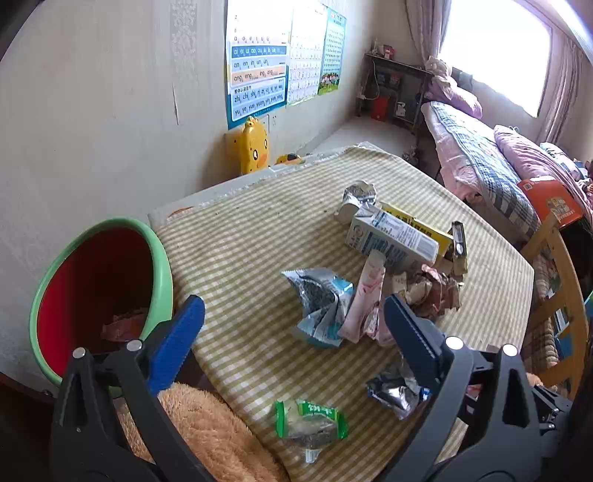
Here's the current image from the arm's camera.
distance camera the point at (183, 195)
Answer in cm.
Its depth is about 61.2 centimetres.
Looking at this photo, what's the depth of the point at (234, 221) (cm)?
It's about 31.0 centimetres away.
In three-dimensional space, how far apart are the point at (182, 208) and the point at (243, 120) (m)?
It comes to 0.539 metres.
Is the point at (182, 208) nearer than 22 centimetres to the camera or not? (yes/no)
no
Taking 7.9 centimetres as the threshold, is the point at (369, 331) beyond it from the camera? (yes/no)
yes
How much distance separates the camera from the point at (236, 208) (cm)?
32.8 centimetres.
